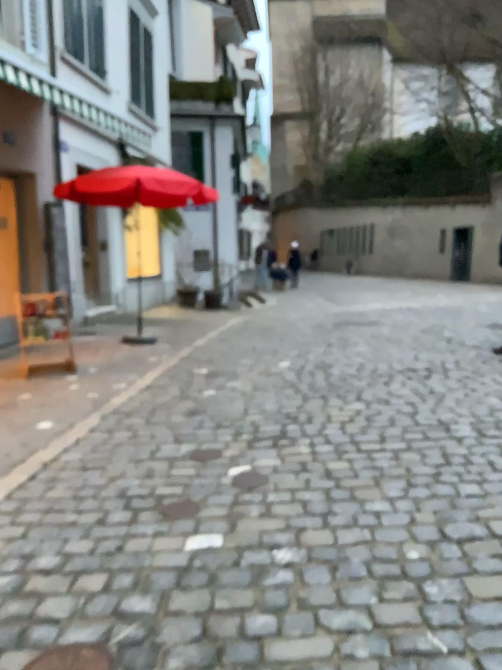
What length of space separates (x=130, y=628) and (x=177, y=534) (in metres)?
0.61

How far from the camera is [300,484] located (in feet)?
9.69

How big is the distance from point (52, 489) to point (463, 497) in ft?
6.82

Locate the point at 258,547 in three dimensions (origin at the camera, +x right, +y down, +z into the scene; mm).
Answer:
(37, 910, 2352)

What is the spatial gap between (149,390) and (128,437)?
1.11 metres

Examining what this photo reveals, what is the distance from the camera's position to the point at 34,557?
235 cm

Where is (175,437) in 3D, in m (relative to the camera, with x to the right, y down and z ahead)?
(-0.49, 0.72, 3.74)

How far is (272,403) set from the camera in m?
4.41

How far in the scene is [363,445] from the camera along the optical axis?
3.44m

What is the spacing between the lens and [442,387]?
15.0 ft

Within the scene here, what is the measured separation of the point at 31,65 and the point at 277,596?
14.7 ft

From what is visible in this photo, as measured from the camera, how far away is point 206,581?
213cm

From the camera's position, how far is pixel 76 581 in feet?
7.13

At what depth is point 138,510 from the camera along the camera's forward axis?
273 centimetres

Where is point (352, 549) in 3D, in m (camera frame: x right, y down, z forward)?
(0.42, 0.89, 2.28)

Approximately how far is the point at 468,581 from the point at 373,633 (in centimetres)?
46

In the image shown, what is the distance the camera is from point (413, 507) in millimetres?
2611
